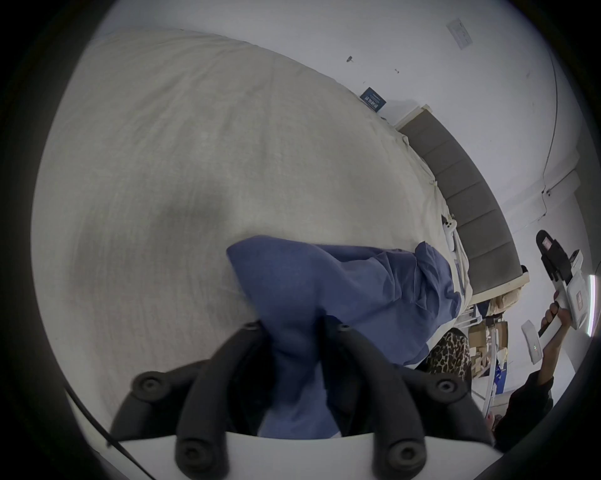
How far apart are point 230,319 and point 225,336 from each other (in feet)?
0.037

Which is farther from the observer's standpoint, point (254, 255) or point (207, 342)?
point (254, 255)

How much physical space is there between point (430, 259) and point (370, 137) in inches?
14.78

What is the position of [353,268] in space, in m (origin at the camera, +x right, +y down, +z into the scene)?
(0.048, 0.026, 0.157)

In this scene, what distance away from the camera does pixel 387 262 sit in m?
0.191

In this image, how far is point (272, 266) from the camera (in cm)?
11.6

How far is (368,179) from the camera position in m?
0.286

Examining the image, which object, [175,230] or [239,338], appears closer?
[239,338]

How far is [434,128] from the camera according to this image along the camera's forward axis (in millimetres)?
733

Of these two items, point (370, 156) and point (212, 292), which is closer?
point (212, 292)

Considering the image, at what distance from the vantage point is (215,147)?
5.26 inches

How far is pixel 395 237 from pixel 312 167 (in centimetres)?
17.6

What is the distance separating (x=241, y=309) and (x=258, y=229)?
60 millimetres

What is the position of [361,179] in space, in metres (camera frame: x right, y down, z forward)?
(0.097, -0.099, 0.267)

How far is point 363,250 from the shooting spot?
0.186m

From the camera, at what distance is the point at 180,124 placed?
4.65 inches

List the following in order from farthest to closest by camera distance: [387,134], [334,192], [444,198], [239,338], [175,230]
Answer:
1. [444,198]
2. [387,134]
3. [334,192]
4. [175,230]
5. [239,338]

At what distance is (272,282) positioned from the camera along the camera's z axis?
11.3 centimetres

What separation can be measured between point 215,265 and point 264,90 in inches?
11.29

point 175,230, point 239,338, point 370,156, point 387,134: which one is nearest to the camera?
point 239,338

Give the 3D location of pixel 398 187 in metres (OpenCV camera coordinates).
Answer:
(0.236, -0.129, 0.377)

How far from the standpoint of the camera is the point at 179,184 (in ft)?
0.347
